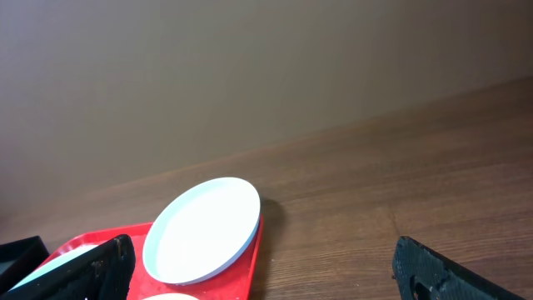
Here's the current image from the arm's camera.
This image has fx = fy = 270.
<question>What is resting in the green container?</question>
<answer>The container is red, not green.</answer>
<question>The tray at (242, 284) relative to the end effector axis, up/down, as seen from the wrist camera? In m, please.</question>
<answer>Moving 0.198 m down aligns it.</answer>
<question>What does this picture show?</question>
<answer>A robot gripper's dark fingers are at the lower edge of a view of a wooden surface, with white rounded items in a red container on the left and a plain grey wall behind.</answer>
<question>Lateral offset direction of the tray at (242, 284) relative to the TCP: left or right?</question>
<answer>Confirmed: left.</answer>
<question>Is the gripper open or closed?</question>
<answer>It is open.</answer>
